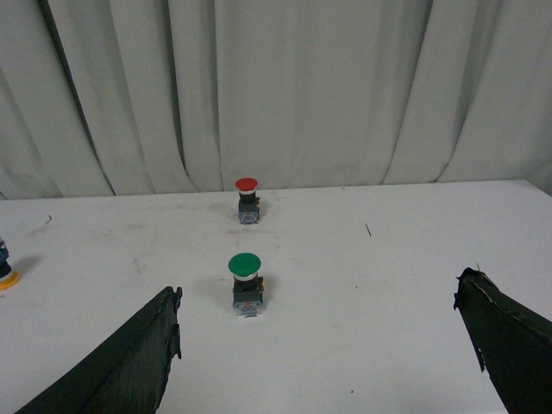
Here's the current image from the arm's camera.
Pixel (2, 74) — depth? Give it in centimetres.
Approx. 56.9 cm.
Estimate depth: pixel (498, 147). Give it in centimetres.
Approx. 66.2 cm.
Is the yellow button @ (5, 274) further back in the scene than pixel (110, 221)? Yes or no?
No.
